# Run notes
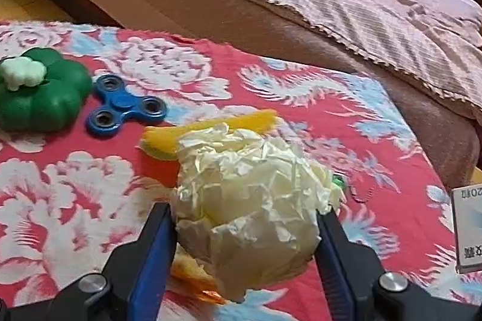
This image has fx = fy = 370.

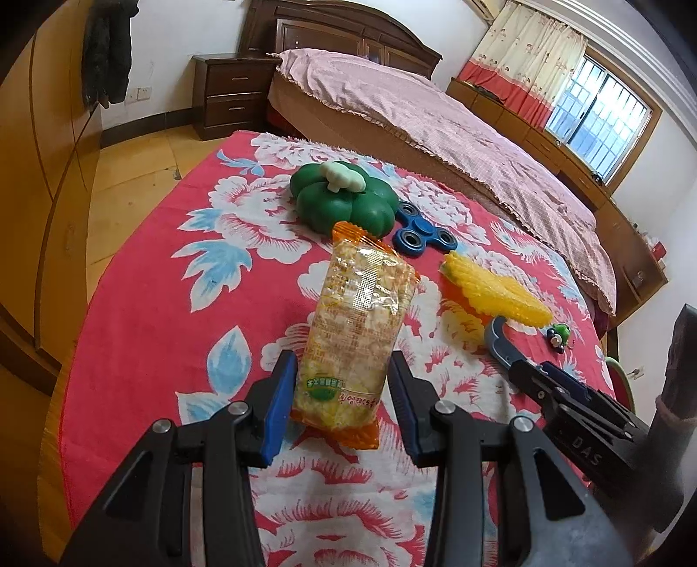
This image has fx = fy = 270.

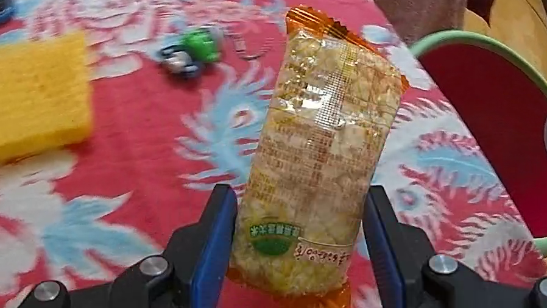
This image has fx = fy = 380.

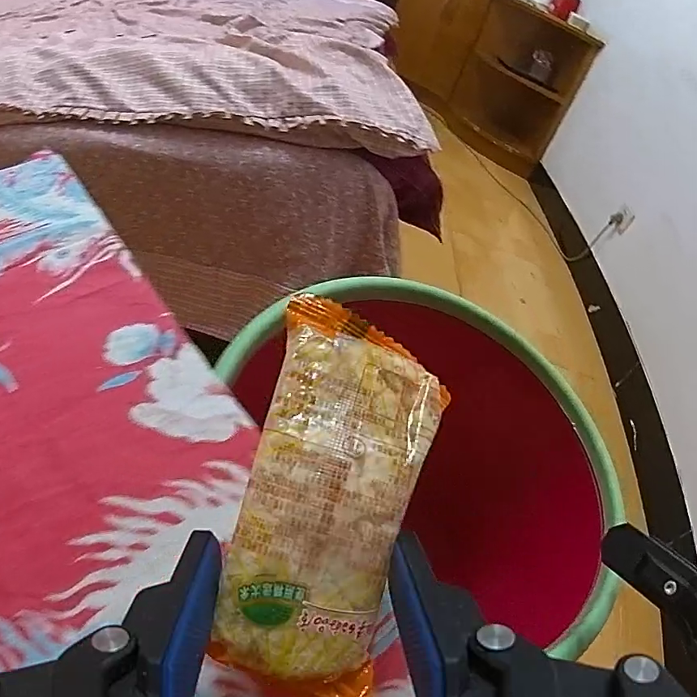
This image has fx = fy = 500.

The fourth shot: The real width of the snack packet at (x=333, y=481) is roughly 0.038 m.
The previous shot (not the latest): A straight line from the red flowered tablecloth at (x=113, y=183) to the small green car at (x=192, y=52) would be 0.091 m long.
